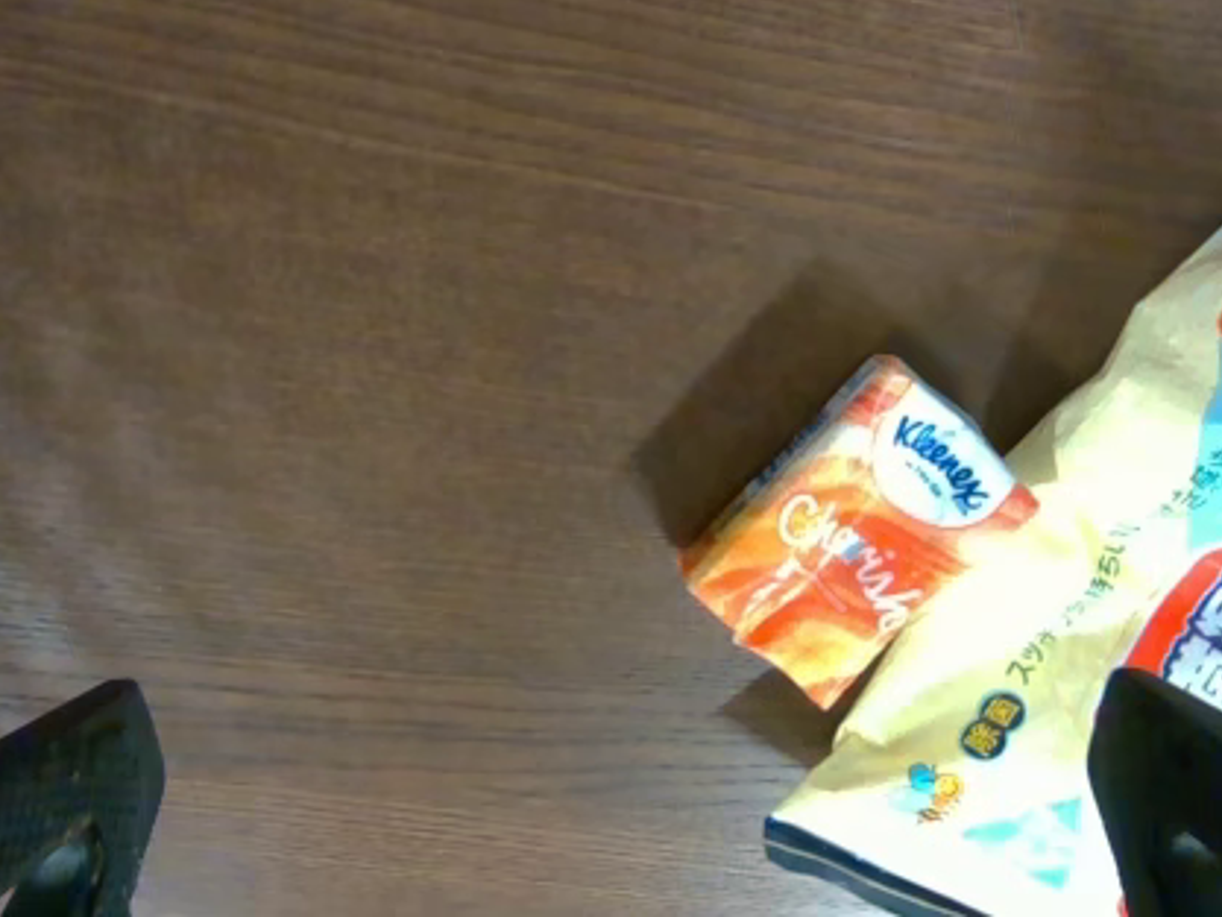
- Could you tell me how long the small orange packet is in the real world? Reply in plain English.
- close to 7.8 cm
- 2 cm wide hole, the small orange packet pass or not
- no
- What is the depth value of the small orange packet? Reply in plain English.
- 22.7 cm.
